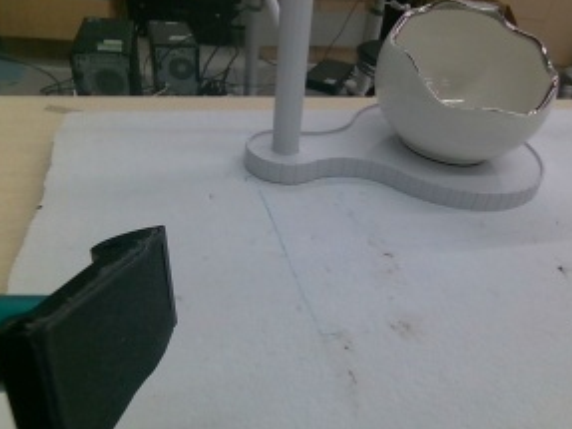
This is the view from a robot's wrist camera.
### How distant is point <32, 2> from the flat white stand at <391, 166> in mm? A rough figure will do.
2472 millimeters.

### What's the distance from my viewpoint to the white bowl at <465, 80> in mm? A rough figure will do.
363 millimeters.

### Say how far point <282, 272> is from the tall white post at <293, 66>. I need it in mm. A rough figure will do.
139 millimeters.

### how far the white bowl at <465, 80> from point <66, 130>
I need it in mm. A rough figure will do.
328 millimeters.

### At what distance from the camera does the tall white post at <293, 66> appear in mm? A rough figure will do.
291 millimeters.

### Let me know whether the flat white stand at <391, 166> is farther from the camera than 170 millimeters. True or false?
True.

